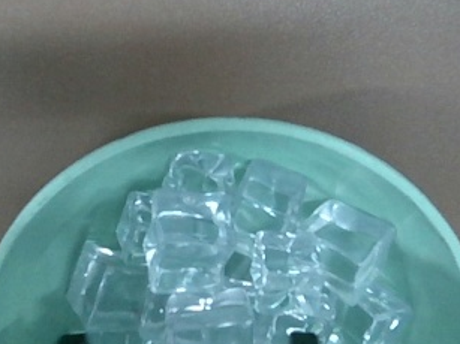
gripper aperture needed for the ice located at (188, 246)? about 26 mm
